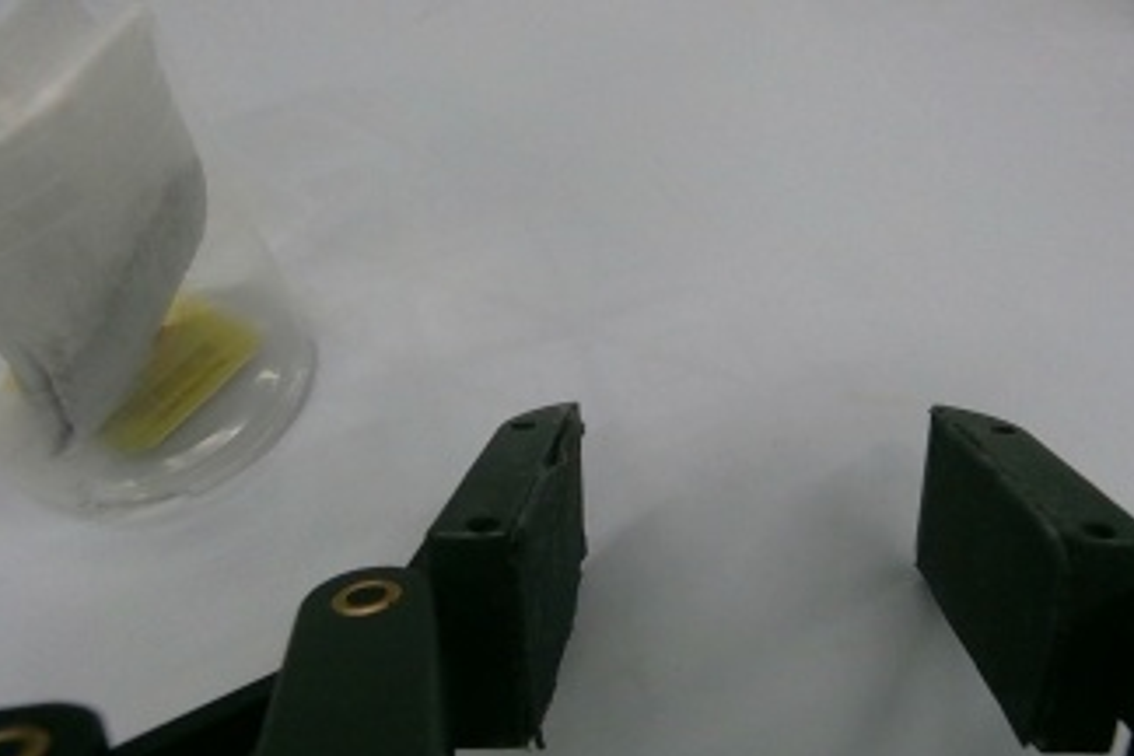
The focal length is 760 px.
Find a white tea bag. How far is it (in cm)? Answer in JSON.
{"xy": [68, 162], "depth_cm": 8.1}
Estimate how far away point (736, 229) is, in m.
0.154
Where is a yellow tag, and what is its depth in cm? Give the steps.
Location: (208, 341)
Edges: (146, 448), (222, 314)
Span in the image = sqrt((222 - 146)^2 + (448 - 314)^2) = 154 px
Real span: about 2.8 cm
Depth = focal length * real span / span in the image = 760 * 2.8 / 154 = 13.8 cm
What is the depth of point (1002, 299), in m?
0.143
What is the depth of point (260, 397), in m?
0.133
